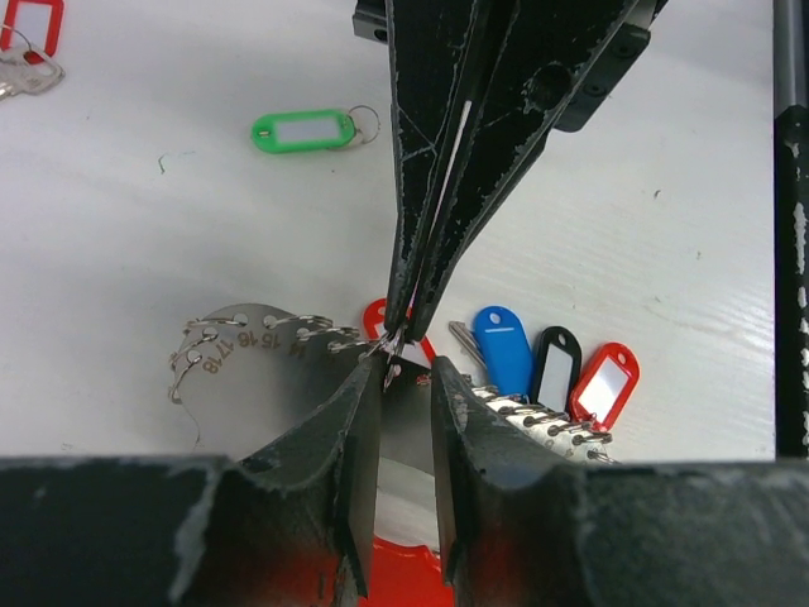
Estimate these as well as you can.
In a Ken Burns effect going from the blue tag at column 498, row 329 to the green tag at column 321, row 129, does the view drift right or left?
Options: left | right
left
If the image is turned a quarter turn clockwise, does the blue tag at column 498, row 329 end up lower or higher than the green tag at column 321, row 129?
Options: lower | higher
lower
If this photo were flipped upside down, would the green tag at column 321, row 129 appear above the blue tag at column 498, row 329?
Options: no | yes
no
